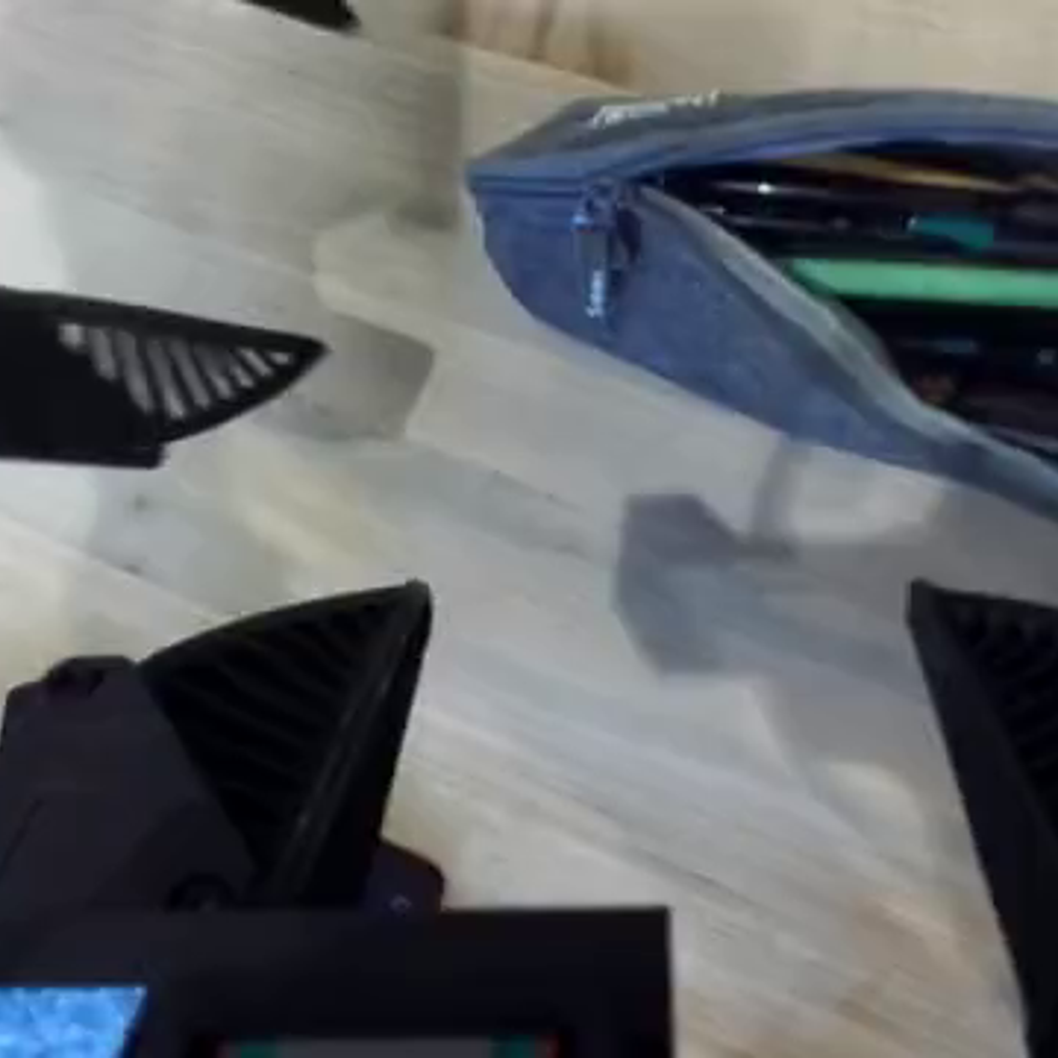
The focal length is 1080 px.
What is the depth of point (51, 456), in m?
0.27
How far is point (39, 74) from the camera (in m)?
0.41
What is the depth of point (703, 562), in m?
0.37
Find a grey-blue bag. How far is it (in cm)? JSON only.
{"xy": [618, 263], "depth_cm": 29.0}
